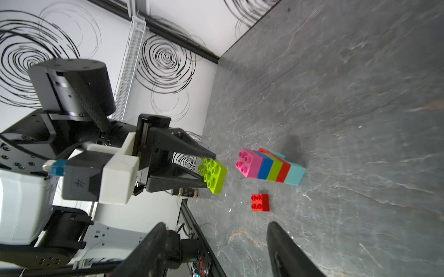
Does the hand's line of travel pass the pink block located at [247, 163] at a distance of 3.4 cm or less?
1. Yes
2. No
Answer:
2. No
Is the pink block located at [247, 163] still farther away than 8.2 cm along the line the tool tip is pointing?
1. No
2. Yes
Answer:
2. Yes
